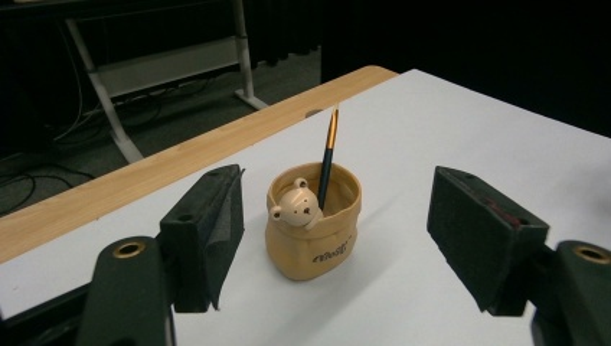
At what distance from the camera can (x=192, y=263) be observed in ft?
0.23

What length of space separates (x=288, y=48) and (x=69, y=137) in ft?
4.99

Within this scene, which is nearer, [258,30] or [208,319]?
[208,319]

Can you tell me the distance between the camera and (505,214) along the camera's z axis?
0.07 m

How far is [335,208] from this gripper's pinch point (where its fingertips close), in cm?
19.4

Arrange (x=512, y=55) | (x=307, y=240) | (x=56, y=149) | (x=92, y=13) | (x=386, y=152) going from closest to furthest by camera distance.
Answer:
(x=307, y=240), (x=386, y=152), (x=512, y=55), (x=92, y=13), (x=56, y=149)

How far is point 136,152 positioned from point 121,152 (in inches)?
2.89

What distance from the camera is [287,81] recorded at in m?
2.13

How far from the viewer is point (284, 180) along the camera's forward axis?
273 millimetres

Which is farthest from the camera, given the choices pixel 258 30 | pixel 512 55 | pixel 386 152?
pixel 258 30

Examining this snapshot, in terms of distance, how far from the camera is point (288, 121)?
51.3 centimetres

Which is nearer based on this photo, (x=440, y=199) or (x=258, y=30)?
(x=440, y=199)

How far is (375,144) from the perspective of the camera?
1.425ft

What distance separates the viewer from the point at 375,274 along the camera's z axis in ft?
0.94

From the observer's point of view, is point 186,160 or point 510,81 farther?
point 510,81

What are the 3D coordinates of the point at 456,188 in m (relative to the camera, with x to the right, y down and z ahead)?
(0.043, 0.004, 0.088)

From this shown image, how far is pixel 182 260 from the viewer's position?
0.232ft

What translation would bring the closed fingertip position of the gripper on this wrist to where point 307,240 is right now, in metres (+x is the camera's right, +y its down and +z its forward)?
(-0.008, 0.044, 0.129)

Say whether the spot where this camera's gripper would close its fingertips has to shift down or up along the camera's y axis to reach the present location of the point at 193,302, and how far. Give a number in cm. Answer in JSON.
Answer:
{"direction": "down", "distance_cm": 2.3}

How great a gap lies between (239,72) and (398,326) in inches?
87.43

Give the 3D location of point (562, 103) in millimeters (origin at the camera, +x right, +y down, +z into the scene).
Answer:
(538, -147, 650)

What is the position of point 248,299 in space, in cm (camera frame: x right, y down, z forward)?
(-4.9, 10.8, 26.7)

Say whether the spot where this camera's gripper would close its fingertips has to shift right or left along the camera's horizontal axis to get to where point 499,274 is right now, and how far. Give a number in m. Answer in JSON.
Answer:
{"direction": "right", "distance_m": 0.035}

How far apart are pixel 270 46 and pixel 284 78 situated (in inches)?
11.26

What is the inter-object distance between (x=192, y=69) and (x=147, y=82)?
0.23 meters

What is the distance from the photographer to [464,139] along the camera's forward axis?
44.6 centimetres

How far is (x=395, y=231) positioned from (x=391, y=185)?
0.07 meters
